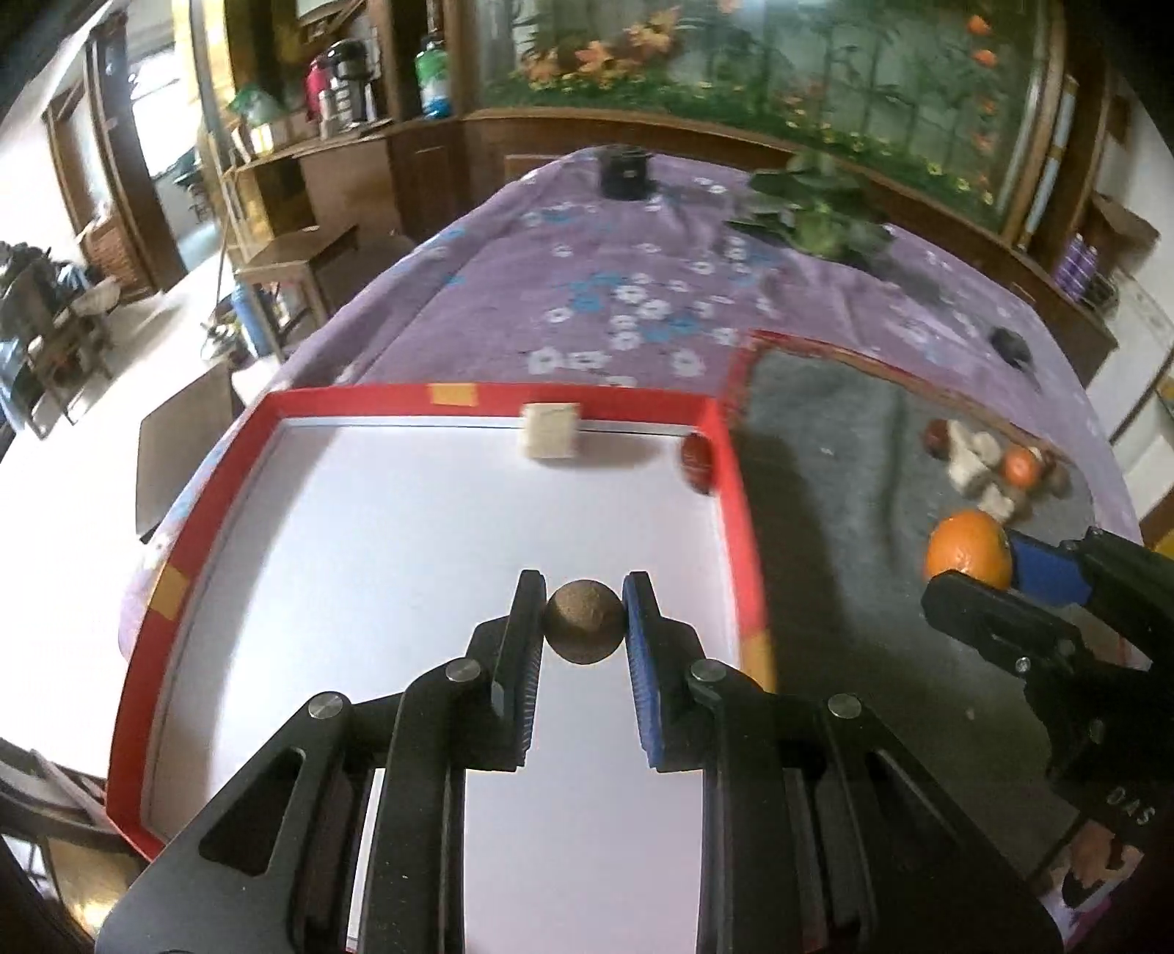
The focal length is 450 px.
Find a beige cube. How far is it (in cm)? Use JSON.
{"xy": [551, 431], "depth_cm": 20.8}
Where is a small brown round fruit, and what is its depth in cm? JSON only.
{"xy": [585, 622], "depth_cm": 10.6}
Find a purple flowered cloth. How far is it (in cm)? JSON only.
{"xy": [588, 294], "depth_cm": 32.4}
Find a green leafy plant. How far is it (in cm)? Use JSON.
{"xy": [815, 206], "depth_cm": 34.6}
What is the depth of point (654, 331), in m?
0.298
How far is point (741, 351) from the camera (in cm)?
28.2
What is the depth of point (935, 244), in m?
0.937
